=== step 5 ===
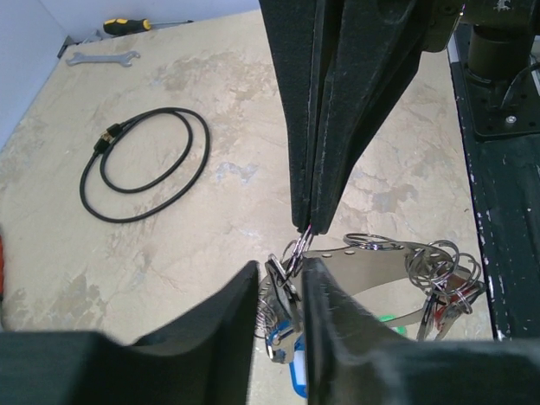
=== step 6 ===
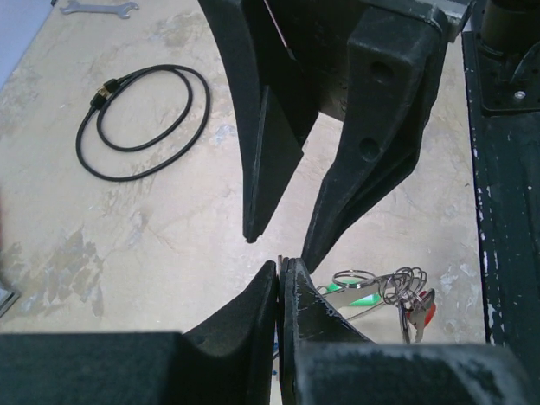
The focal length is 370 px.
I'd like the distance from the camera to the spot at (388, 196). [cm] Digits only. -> 36.2
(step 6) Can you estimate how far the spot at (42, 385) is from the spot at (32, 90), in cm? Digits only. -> 71.6
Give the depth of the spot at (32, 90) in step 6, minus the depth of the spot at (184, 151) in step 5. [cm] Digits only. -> 11.7
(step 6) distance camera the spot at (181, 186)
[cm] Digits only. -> 44.3
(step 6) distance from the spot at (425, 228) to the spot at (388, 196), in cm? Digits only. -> 4.8
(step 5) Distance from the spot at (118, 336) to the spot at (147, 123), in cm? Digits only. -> 31.1
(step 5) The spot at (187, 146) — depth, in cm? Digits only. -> 51.1
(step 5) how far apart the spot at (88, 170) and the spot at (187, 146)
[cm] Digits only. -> 15.6
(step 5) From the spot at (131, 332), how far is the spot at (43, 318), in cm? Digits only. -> 12.2
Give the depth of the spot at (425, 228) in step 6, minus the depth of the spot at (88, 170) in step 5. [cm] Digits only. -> -21.6
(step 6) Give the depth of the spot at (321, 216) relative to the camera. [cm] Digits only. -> 15.6
